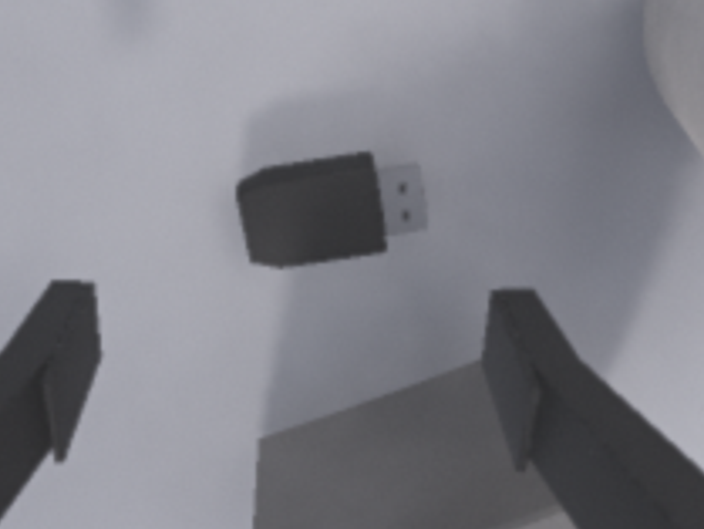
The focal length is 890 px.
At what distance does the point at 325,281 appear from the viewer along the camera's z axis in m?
0.193

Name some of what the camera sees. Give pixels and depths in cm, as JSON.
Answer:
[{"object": "plug", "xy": [328, 210], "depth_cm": 17.5}]

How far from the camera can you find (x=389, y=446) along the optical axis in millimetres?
190

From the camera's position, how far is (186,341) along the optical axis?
199 millimetres

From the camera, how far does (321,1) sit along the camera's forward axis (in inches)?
6.49

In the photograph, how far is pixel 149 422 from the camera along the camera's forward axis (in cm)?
20.9

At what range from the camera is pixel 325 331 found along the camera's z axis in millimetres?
199
